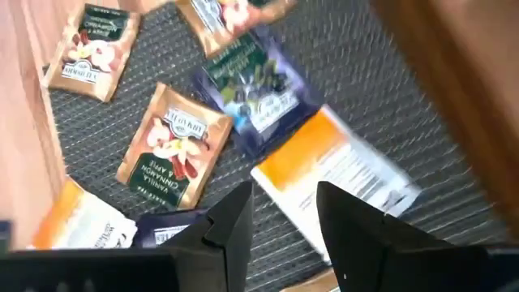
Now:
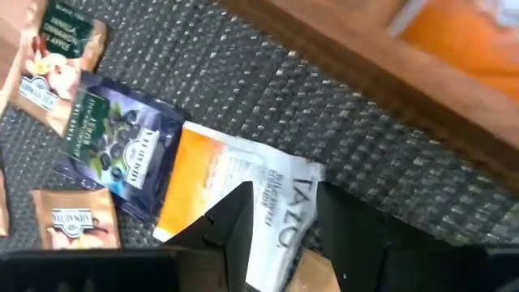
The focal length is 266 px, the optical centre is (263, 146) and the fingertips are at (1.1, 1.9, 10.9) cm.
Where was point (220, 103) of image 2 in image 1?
[355, 111]
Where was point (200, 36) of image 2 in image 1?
[365, 57]
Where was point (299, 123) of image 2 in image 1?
[416, 152]
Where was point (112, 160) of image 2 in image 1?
[247, 98]
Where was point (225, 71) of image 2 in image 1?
[370, 92]
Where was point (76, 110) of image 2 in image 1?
[235, 45]
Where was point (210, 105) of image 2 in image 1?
[347, 107]
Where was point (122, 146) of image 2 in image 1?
[262, 93]
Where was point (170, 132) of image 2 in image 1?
[309, 106]
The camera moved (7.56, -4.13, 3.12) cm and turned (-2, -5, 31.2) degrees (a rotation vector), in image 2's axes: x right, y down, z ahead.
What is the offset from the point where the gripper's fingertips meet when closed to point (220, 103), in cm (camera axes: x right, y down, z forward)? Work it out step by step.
In image 1: (355, 111)
Lens distortion: small
Without the rotation = (355, 111) rotated by (2, 5, -31.2) degrees = (346, 50)
Shift in x = 346 - 220 = 126 px
Pixels from centre = 346 - 263 = 83 px
Depth = (focal length * move right - pixels from centre * move ahead) / shift = (266 * 7.56 - 83 * 3.12) / 126 = (2010.96 - 258.96) / 126 = 1752 / 126 = 13.9 cm
Right of the camera = (x - centre x) * depth / focal length = (220 - 263) * 13.9 / 266 = -2.2 cm
Down from the camera = (y - centre y) * depth / focal length = (103 - 146) * 13.9 / 266 = -2.2 cm
Offset = (right, down, depth) - fingertips = (-2.2, -2.2, 13.9) - (1.1, 1.9, 10.9) = (-3.3, -4.1, 3.0) cm
Would closing now pinch that exact spot? no
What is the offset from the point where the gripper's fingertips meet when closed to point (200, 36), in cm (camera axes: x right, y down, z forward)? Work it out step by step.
In image 1: (365, 57)
Lens distortion: small
Without the rotation = (365, 57) rotated by (2, 5, -31.2) degrees = (326, -4)
Shift in x = 326 - 200 = 126 px
Pixels from centre = 326 - 263 = 63 px
Depth = (focal length * move right - pixels from centre * move ahead) / shift = (266 * 7.56 - 63 * 3.12) / 126 = (2010.96 - 196.56) / 126 = 1814.4 / 126 = 14.4 cm
Right of the camera = (x - centre x) * depth / focal length = (200 - 263) * 14.4 / 266 = -3.4 cm
Down from the camera = (y - centre y) * depth / focal length = (36 - 146) * 14.4 / 266 = -6.0 cm
Offset = (right, down, depth) - fingertips = (-3.4, -6.0, 14.4) - (1.1, 1.9, 10.9) = (-4.5, -7.9, 3.5) cm
Would closing now pinch that exact spot? no
